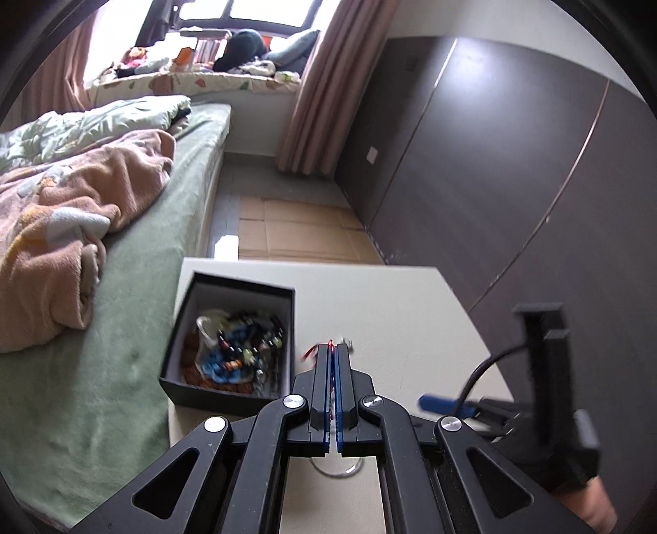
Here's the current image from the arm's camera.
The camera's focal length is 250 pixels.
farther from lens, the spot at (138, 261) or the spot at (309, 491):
spot at (138, 261)
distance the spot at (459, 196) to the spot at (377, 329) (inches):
28
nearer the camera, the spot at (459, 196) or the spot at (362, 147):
spot at (459, 196)
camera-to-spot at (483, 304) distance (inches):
28
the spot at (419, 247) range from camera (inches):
39
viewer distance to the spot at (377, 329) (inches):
13
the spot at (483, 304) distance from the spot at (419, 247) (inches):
15
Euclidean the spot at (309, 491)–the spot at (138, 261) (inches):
13
